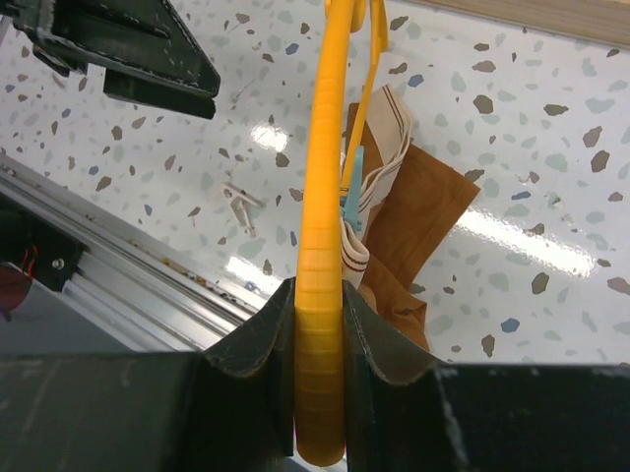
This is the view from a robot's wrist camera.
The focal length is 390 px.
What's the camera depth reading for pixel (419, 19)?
Around 39.5 cm

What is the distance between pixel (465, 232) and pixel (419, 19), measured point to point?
Around 22.6 cm

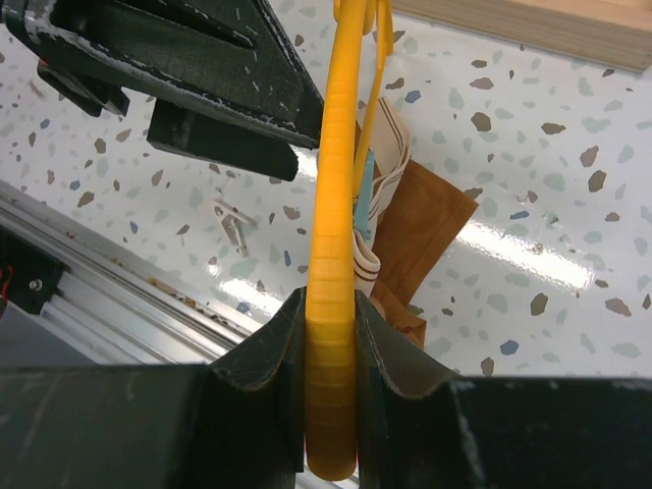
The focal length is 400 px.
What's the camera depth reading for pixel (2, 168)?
Around 51.7 cm

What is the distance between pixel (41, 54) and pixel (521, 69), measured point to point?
Around 38.7 cm

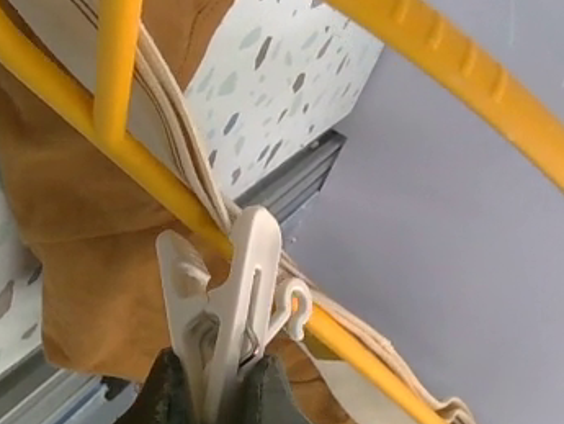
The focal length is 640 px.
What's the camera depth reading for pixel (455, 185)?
Around 68.9 cm

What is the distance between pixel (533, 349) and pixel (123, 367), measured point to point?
Around 57.7 cm

